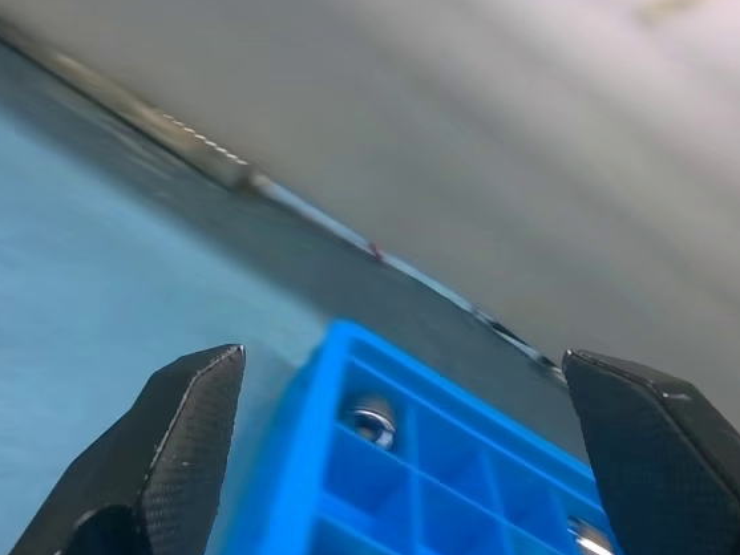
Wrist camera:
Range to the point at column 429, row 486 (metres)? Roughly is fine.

0.24

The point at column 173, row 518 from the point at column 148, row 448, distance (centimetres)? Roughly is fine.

1

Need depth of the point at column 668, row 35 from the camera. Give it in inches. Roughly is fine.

20

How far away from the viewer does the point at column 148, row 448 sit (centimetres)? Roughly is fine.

7

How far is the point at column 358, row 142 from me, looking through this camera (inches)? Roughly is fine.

22

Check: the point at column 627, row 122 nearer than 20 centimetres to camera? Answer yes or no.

No

